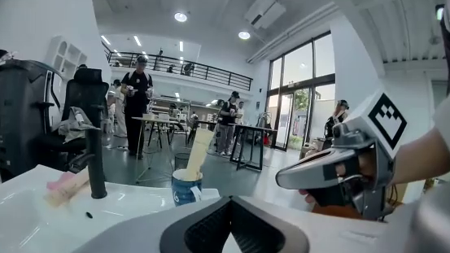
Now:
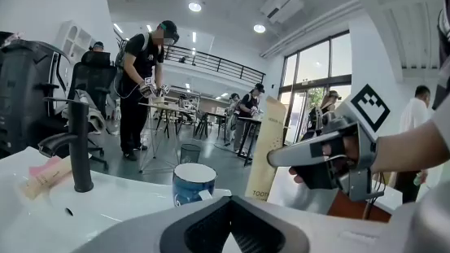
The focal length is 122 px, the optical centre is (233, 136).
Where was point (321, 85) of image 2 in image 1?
[306, 85]
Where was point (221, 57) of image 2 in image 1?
[209, 65]
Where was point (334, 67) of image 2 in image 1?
[317, 68]
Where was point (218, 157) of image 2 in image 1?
[211, 163]
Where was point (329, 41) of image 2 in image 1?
[311, 43]
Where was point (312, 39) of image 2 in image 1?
[296, 42]
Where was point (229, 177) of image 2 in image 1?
[222, 182]
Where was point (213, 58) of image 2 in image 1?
[201, 67]
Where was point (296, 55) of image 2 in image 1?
[281, 59]
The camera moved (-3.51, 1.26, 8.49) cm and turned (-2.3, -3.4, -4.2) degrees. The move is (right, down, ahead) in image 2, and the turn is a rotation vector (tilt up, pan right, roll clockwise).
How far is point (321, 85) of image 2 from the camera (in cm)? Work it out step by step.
Match in image 1: (306, 85)
Lens distortion: too large to triangulate
Depth ≈ 338.2 cm
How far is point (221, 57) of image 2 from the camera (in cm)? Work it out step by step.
Match in image 1: (209, 65)
Lens distortion: too large to triangulate
Depth ≈ 540.7 cm
